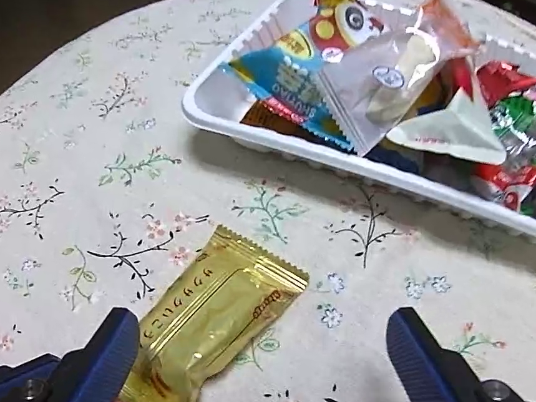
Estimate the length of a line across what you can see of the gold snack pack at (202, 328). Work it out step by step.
True size ≈ 3.8 cm
Endpoints: (161, 296), (237, 356)
Apparent size = √((237 - 161)² + (356 - 296)²) = 97 px
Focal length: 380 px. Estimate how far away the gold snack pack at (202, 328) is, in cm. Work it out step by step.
Depth = focal length · true size / apparent size = 380 · 3.8 / 97 = 14.9 cm
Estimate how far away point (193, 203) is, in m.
0.20
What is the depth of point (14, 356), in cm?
14.7
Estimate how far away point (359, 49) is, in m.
0.16
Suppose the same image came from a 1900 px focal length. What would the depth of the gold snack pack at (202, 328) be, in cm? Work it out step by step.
Depth = focal length · true size / apparent size = 1900 · 3.8 / 97 = 74.4 cm
